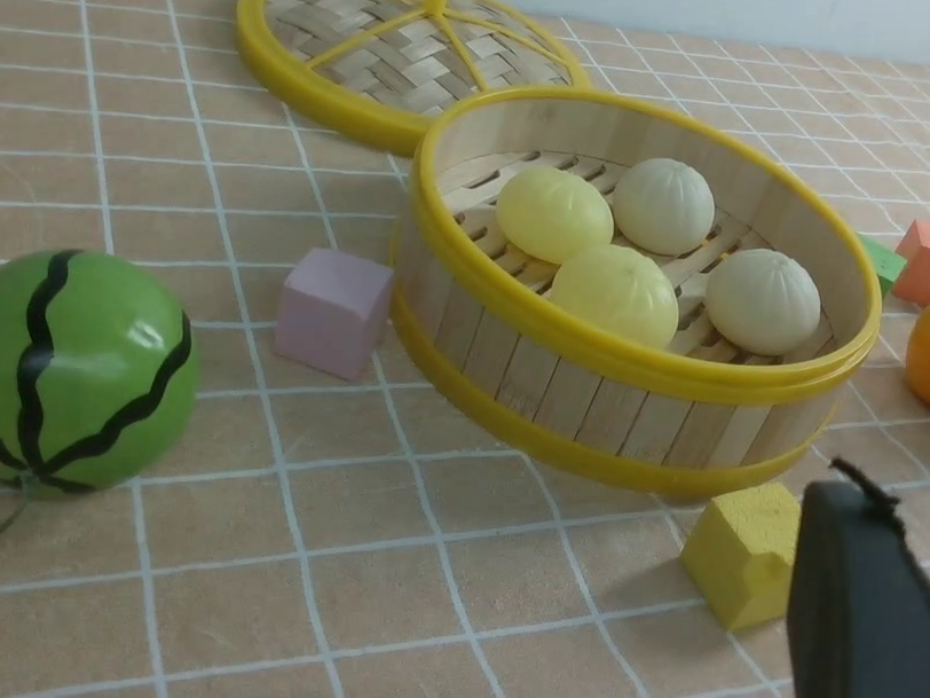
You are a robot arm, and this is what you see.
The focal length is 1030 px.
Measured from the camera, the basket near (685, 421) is 0.393 meters away.
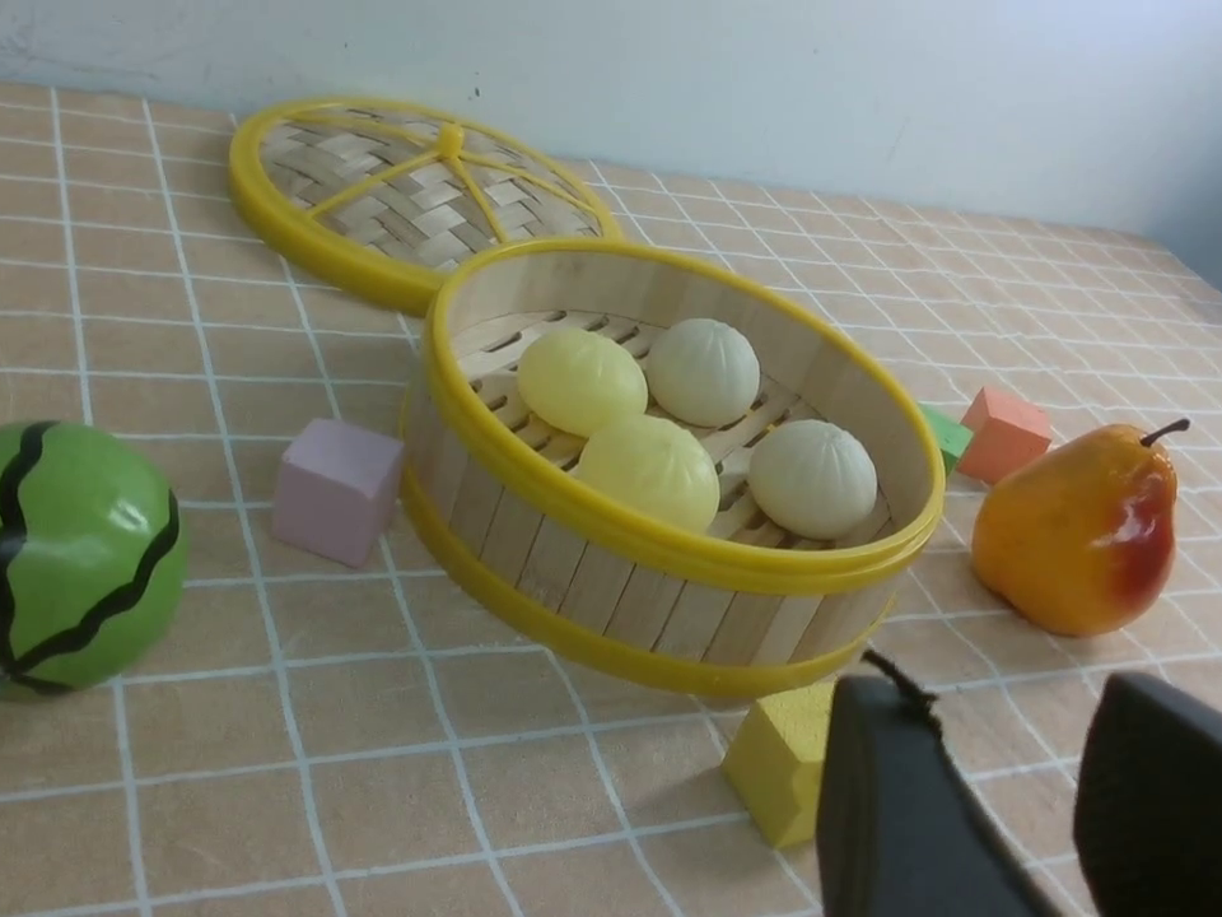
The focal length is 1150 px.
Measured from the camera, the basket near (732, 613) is 0.394 meters away.
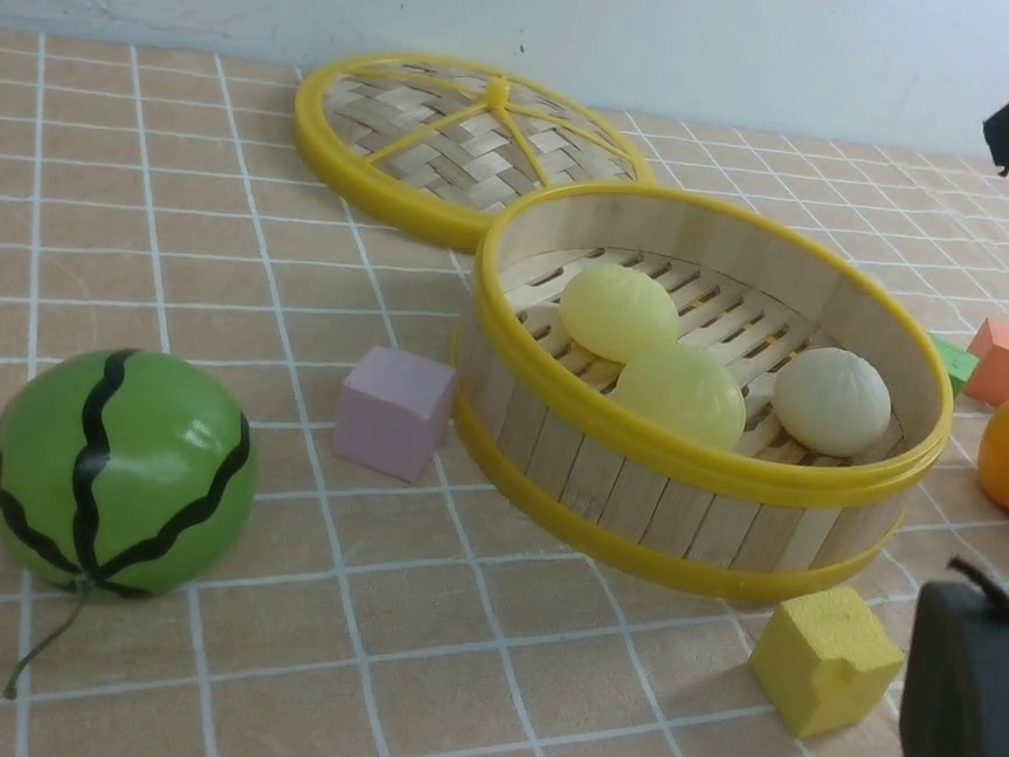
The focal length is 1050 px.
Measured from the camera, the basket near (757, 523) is 0.392 meters away.
